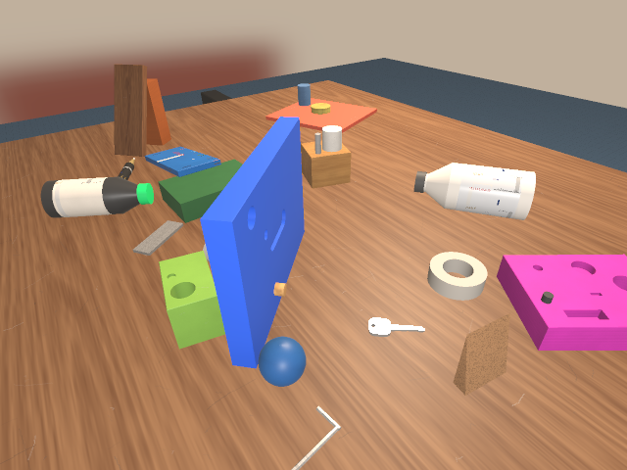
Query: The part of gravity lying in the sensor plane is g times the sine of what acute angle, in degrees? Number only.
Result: 56
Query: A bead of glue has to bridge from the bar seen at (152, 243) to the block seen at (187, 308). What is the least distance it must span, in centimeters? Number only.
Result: 9
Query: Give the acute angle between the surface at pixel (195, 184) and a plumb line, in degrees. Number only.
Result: 90
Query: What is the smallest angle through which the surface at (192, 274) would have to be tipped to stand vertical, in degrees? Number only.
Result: 90
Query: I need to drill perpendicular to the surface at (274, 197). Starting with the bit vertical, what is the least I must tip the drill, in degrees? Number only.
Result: 90
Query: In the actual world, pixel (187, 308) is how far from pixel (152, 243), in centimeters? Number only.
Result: 19
